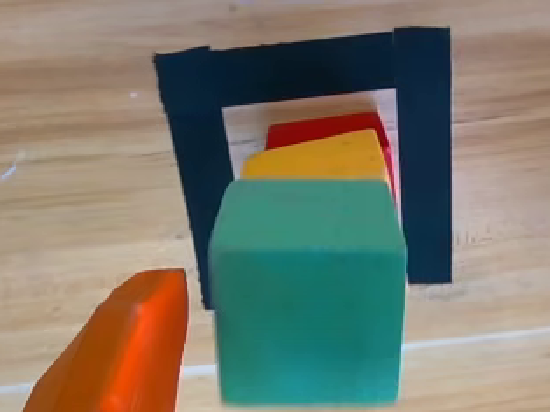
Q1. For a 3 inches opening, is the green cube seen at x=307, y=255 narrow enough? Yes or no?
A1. yes

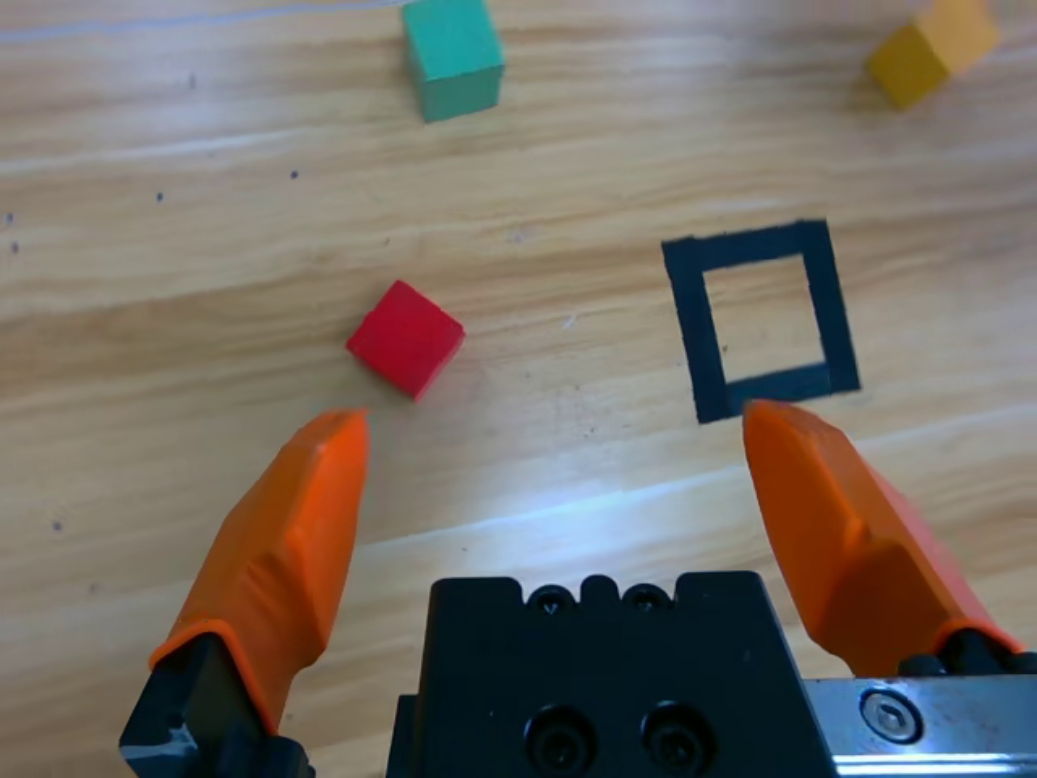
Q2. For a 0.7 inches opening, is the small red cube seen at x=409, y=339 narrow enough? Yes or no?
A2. no

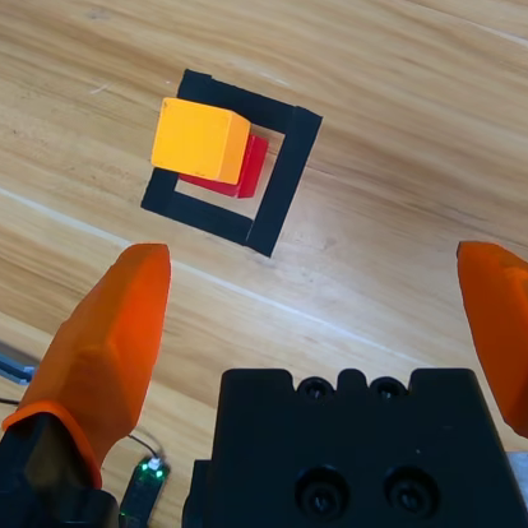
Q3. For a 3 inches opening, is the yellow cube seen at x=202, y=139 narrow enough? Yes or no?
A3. yes

